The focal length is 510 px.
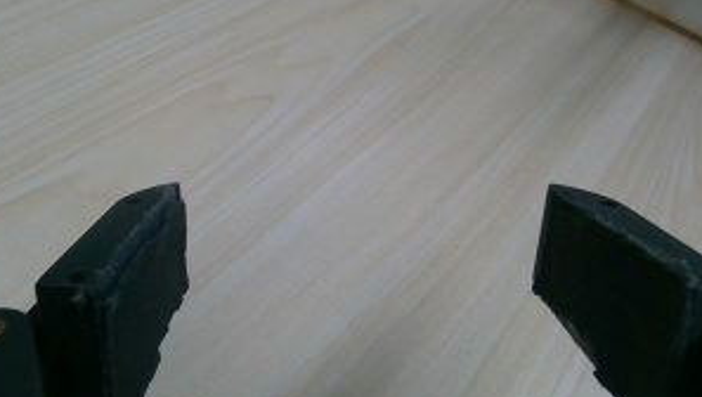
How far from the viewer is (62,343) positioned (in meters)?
0.064

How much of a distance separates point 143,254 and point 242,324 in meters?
0.090

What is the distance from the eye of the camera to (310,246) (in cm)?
18.3

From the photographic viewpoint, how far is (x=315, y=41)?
0.254 m

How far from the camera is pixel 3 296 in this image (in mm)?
153

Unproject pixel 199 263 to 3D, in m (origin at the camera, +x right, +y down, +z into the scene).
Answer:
(-0.051, 0.022, 0.171)

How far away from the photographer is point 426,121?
0.232 m

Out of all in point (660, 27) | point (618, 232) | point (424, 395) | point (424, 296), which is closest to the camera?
point (618, 232)

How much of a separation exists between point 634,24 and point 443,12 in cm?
11.9

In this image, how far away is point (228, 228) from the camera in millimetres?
181

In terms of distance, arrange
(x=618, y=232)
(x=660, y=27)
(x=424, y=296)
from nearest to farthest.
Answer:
(x=618, y=232), (x=424, y=296), (x=660, y=27)

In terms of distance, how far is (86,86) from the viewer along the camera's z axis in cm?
21.1

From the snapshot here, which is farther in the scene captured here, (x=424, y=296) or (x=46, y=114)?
(x=46, y=114)

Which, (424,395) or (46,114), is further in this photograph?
(46,114)

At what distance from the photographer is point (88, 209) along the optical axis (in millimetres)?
176

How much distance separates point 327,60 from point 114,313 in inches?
7.85

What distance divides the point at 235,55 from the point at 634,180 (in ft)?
0.616

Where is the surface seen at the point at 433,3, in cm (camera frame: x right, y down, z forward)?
(4.7, -11.1, 29.3)

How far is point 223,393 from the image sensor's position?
0.485ft

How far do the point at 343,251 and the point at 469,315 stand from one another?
48 mm

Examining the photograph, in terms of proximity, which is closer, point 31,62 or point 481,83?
point 31,62

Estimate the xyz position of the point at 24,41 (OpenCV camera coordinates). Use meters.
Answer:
(-0.149, -0.072, 0.221)

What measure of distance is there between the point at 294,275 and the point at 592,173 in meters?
0.140
